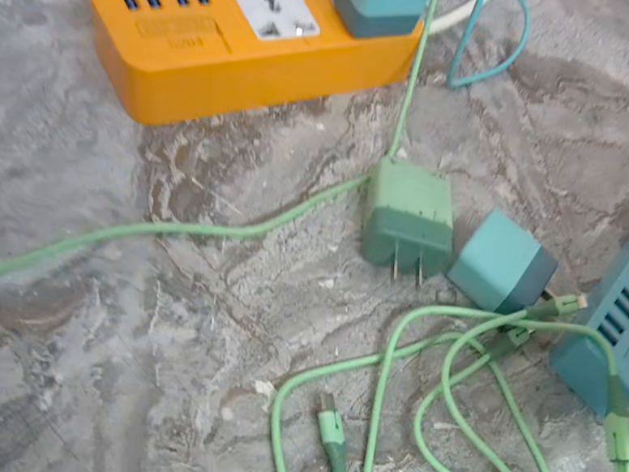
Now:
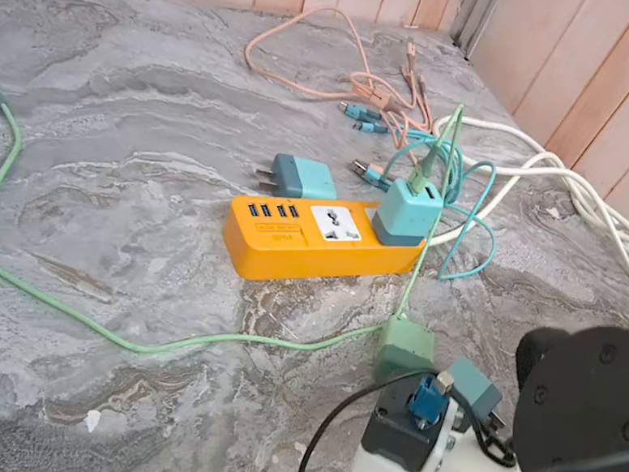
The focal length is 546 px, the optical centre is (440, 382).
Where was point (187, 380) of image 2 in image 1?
[69, 310]
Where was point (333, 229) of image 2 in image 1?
[272, 20]
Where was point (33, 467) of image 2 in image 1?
out of view
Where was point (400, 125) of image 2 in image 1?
out of view
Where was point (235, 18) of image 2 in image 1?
out of view
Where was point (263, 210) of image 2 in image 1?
out of view
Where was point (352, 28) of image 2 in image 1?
out of view
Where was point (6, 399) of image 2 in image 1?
out of view
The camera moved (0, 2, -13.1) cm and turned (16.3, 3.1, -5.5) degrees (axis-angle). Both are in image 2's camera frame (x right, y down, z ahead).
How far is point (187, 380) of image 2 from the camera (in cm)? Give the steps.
Same point in image 1: (69, 310)
Lens distortion: small
Corrected for the turn = (69, 310) rotated by (-16.3, -3.1, 5.5) degrees = (28, 428)
Shift in x = 28 - 187 = -159 px
Pixels from centre = 28 - 440 = -412 px
Depth = (focal length · move right - pixels from centre · move ahead) / shift = (546 · 0 - (-412) · (-13.1)) / (-159) = (0 - 5397.2) / (-159) = -5397.2 / (-159) = 33.9 cm
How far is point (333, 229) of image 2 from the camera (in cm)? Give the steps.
Same point in image 1: (272, 20)
Lens distortion: small, but non-square pixels can throw off triangulation
Depth by eye ≈ 42.1 cm
